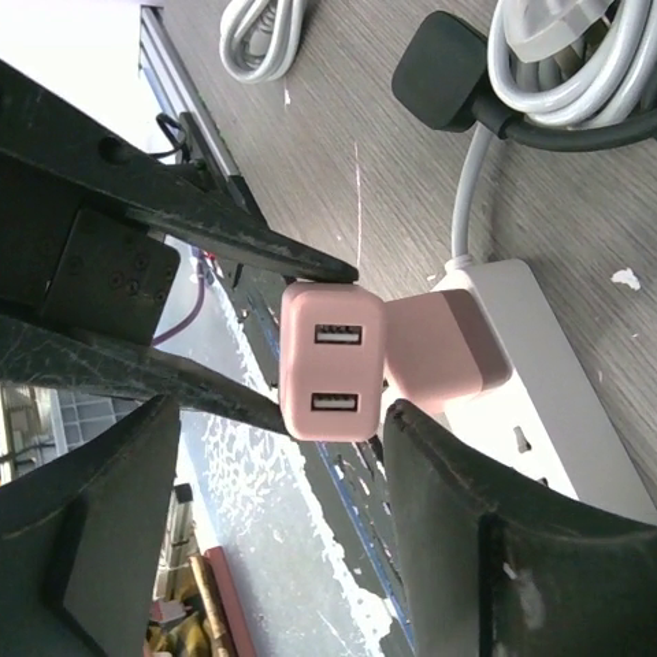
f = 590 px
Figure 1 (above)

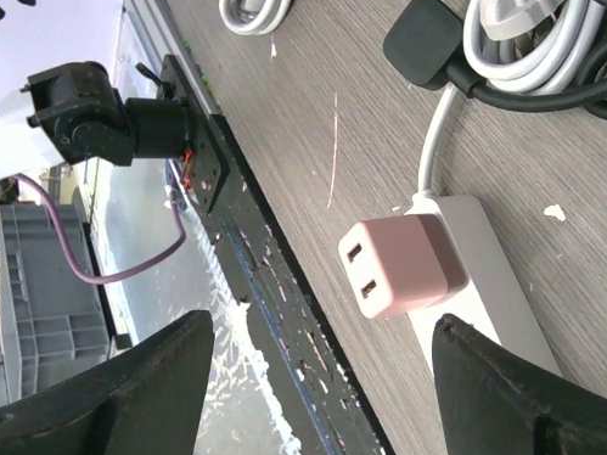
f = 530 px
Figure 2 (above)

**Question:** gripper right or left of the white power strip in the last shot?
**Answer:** left

